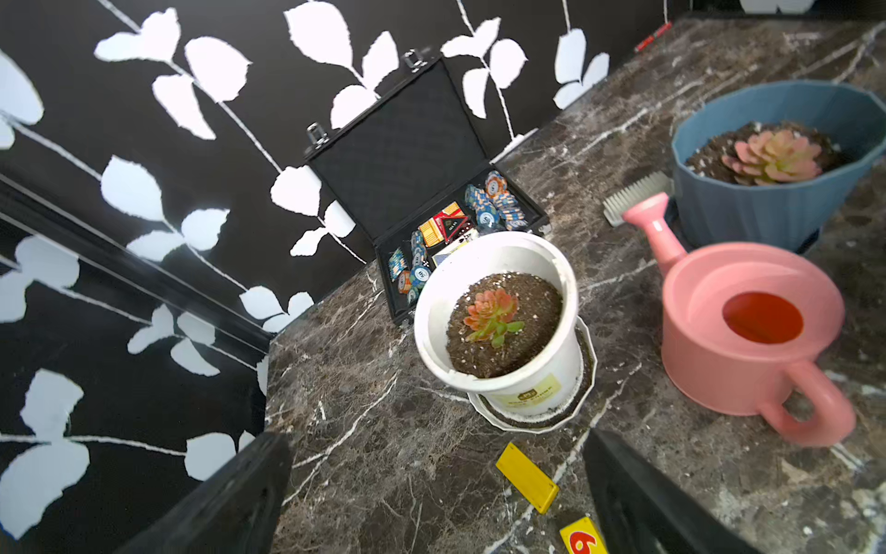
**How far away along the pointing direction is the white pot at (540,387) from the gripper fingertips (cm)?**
Approximately 15.4 centimeters.

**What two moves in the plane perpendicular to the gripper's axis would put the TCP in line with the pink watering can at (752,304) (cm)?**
Go 22.8 centimeters to the right and 3.4 centimeters down.

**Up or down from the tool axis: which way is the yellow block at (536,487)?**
To aim directly at the yellow block at (536,487), the end effector must shift, in its own frame, down.

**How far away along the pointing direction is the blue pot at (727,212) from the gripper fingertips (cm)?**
Approximately 21.4 centimeters.

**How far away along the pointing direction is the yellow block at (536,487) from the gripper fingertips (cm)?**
Approximately 12.1 centimeters.

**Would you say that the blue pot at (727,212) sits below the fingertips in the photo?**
No.

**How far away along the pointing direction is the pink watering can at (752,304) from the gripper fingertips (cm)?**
Approximately 12.5 centimeters.

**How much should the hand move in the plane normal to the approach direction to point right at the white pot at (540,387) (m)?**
The alignment correction needed for the white pot at (540,387) in the gripper frame is 0.100 meters to the right and 0.140 meters down.

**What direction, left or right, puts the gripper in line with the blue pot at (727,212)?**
Looks like right.

